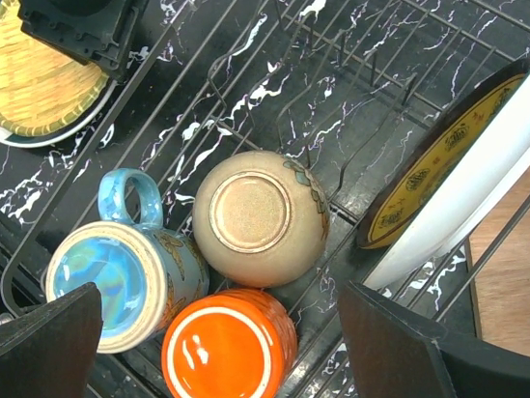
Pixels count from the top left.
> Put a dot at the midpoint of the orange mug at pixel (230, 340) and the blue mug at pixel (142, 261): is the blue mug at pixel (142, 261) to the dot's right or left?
Left
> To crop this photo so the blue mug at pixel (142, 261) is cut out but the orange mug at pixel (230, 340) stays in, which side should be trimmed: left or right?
Left
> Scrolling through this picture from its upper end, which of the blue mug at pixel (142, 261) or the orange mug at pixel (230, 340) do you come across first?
The blue mug
